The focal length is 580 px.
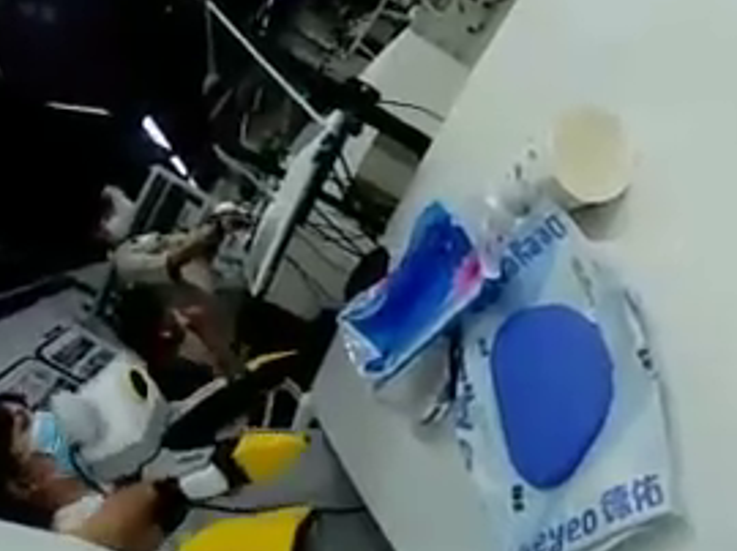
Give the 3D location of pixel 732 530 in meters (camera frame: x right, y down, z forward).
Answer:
(0.131, 0.101, 0.171)

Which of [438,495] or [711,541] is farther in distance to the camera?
[438,495]

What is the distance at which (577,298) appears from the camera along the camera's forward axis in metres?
0.301

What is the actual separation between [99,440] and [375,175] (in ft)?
6.619

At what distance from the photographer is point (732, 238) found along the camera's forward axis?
237 millimetres

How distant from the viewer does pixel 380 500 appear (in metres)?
0.463

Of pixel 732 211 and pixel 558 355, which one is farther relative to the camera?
pixel 558 355

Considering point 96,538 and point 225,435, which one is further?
point 225,435

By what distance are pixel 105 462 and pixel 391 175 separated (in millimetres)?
2030

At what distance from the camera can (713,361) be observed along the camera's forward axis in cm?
21.7

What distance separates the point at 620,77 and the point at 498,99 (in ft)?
0.869

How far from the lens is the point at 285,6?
17.954 ft

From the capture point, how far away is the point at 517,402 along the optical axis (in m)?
0.304

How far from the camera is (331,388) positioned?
2.394 feet

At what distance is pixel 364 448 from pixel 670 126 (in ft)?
1.312

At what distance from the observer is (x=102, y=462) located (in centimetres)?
36.9

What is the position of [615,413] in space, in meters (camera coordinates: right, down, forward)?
(0.111, 0.065, 0.242)

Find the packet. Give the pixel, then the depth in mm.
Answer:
(569, 410), 269 mm
